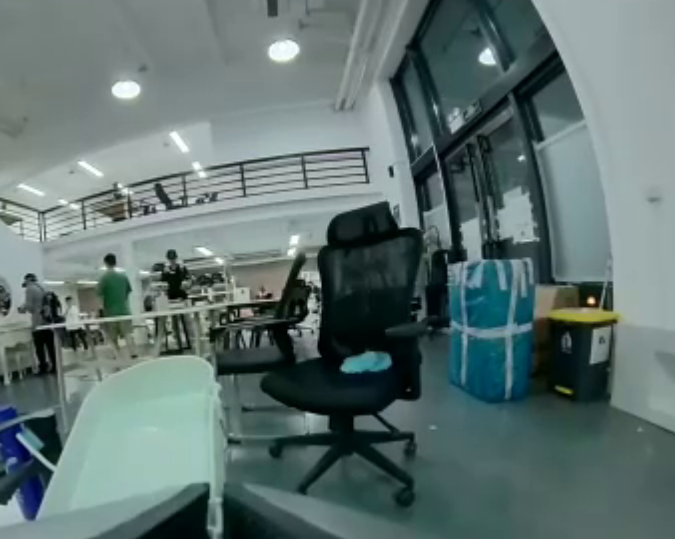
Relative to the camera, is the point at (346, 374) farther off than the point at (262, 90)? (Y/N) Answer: N.
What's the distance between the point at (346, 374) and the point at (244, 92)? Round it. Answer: 6.0 meters.
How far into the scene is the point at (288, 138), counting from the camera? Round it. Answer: 5.8 meters.
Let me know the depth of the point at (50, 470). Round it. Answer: 0.2 meters.
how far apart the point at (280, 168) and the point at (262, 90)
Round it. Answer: 1.6 meters.
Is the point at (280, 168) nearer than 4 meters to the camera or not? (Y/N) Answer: N.
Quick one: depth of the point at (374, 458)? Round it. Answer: 1.0 meters.
